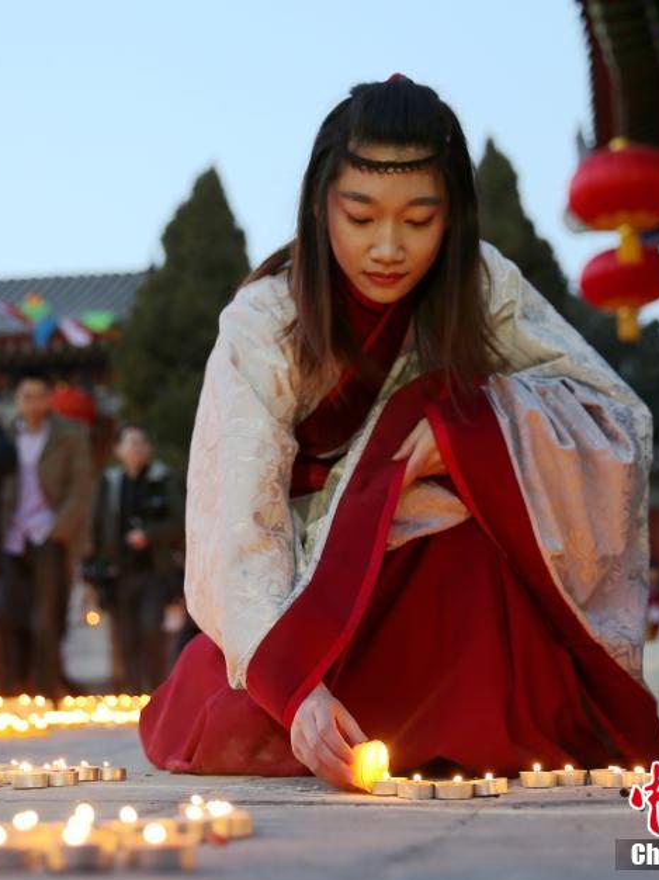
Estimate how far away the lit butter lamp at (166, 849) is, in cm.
177.0
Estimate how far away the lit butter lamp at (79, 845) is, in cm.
175.7
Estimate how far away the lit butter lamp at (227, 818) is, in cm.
204.7
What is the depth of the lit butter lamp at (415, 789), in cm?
263.3
